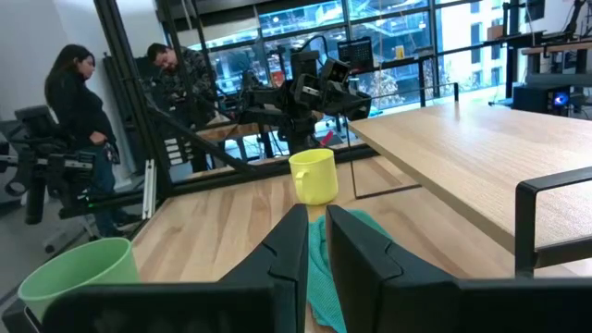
Shift needed to aim at the green cup, excluding any forward motion?
(A) right: 8 inches, then down: 6 inches (B) left: 8 inches, then down: 6 inches (C) right: 8 inches, then up: 6 inches (D) left: 8 inches, then up: 6 inches
=> (B)
From the tips of the fingers, how far forward along the approach axis is the yellow mug?
(A) 9 inches (B) 5 inches (C) 16 inches (D) 28 inches
=> (C)
What is the forward (approach-axis) distance from the jaw tips to the teal cloth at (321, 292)?
(A) 9 inches (B) 6 inches (C) 4 inches
=> (B)
